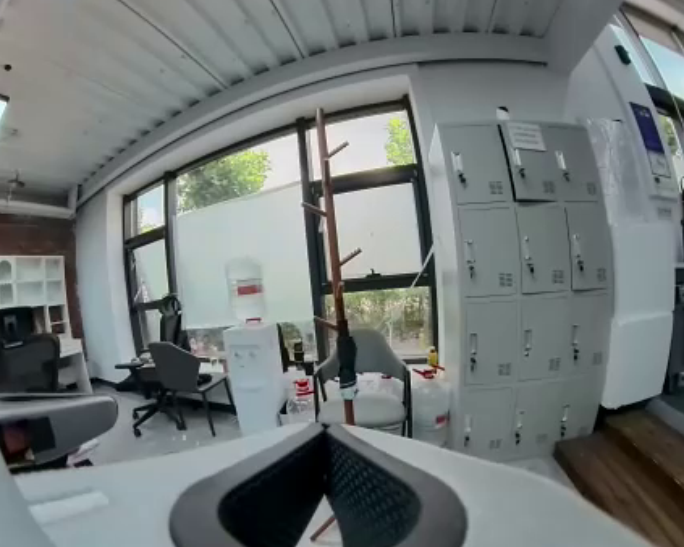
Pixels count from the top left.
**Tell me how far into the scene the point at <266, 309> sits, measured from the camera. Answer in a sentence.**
In this image, the depth of the point at <266, 309> is roughly 64.5in.

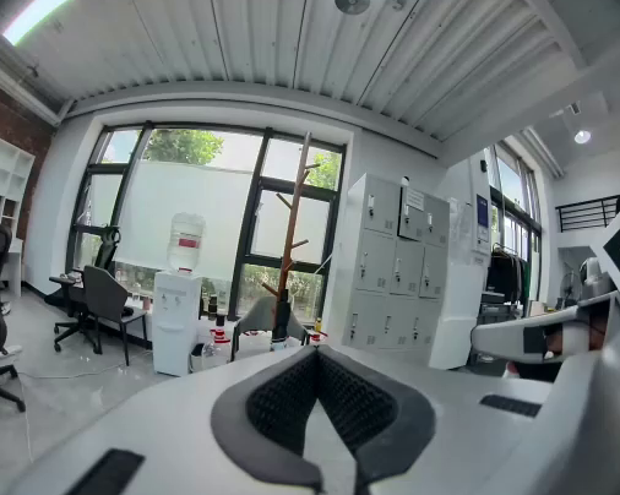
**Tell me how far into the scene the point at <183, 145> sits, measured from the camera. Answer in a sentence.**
In this image, the depth of the point at <183, 145> is roughly 73.7in.

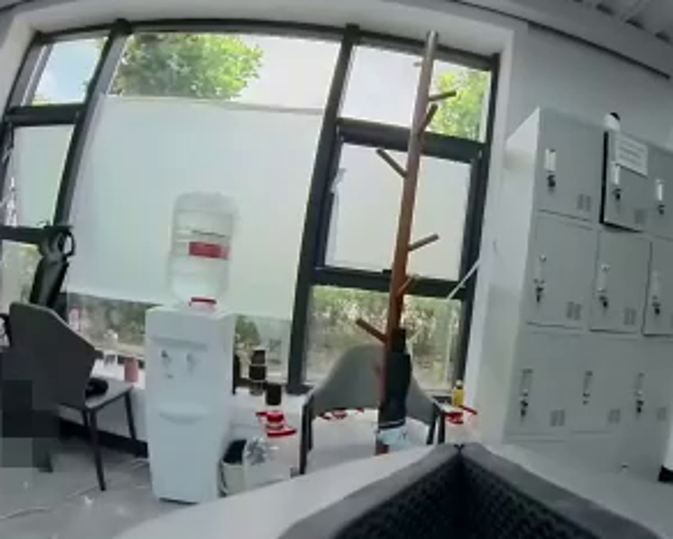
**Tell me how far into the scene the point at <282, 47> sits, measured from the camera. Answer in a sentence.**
In this image, the depth of the point at <282, 47> is roughly 82.2in.

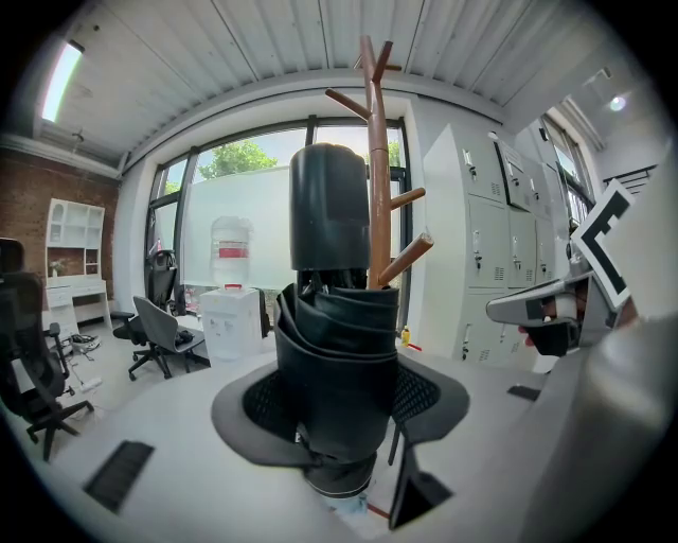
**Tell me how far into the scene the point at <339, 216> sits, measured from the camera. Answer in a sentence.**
In this image, the depth of the point at <339, 216> is roughly 3.1in.

